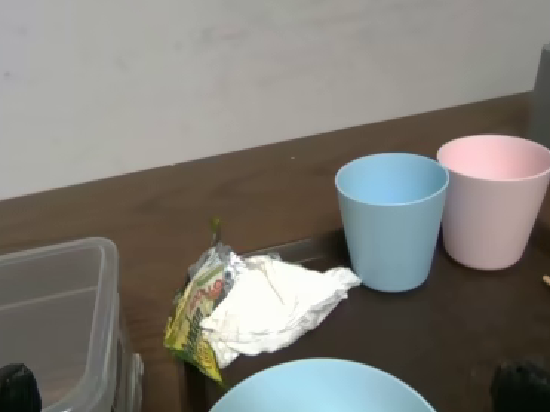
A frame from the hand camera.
### Less than 0.15 m between the lens and the crumpled wrapper near column 194, row 314? Yes or no?
No

### What distance is there between the spot at pixel column 519, row 280 and the crumpled wrapper near column 194, row 314, in meters?
That's roughly 0.233 m.

### How far is the spot at pixel column 360, row 248 from me, looking through this camera, in meters?
Looks like 0.334 m.

### Tell me the distance from the camera to the spot at pixel column 519, row 280. (Unit: meters)
The camera is 0.350 m from the spot at pixel column 519, row 280.

### Can you tell me whether the spot at pixel column 194, row 77 or the spot at pixel column 277, row 264 is closer to the camera?
The spot at pixel column 277, row 264, by the look of it.

